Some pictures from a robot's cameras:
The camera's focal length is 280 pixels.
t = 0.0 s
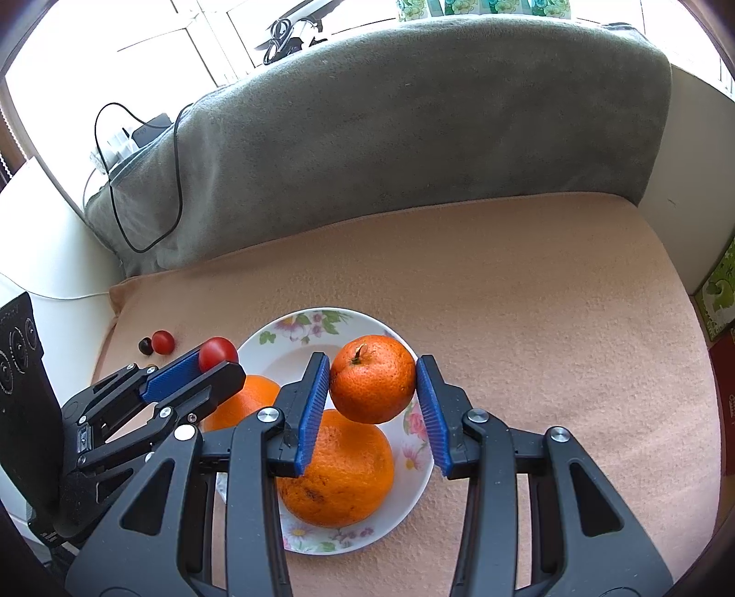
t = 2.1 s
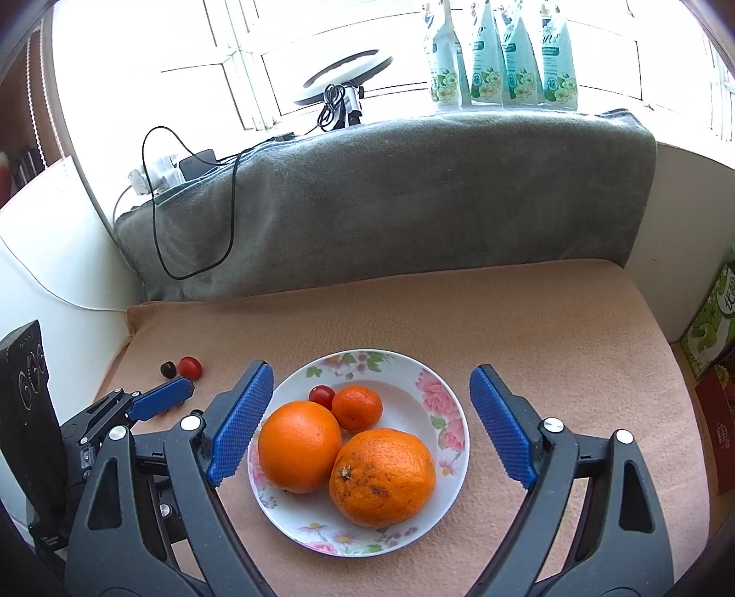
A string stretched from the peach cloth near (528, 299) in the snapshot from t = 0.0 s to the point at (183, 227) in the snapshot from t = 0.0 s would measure 39cm.
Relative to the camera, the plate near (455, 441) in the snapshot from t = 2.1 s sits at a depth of 18cm.
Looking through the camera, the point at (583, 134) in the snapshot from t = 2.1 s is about 19cm away.
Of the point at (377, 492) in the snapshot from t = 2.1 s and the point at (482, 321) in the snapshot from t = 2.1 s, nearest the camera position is the point at (377, 492) in the snapshot from t = 2.1 s.
